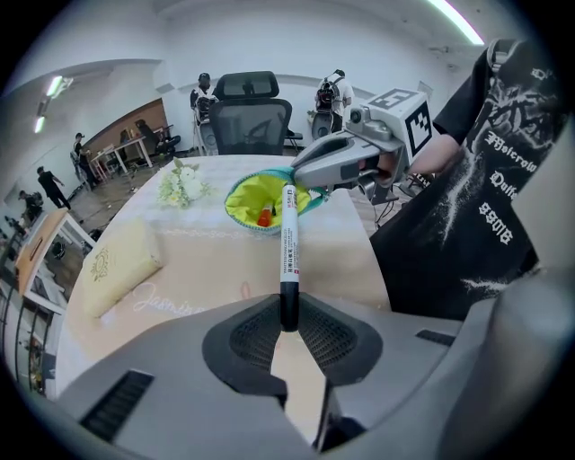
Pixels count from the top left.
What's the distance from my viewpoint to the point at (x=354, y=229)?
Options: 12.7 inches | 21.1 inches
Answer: 12.7 inches
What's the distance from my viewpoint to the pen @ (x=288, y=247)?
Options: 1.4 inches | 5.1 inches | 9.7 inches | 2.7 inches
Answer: 5.1 inches
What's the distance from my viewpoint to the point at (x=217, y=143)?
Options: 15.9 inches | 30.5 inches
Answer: 30.5 inches
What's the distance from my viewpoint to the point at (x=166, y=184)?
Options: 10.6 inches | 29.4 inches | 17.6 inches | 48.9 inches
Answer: 10.6 inches
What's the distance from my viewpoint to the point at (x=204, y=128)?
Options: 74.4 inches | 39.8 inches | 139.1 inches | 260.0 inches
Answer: 74.4 inches
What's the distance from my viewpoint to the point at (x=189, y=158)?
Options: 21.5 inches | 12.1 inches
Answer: 21.5 inches
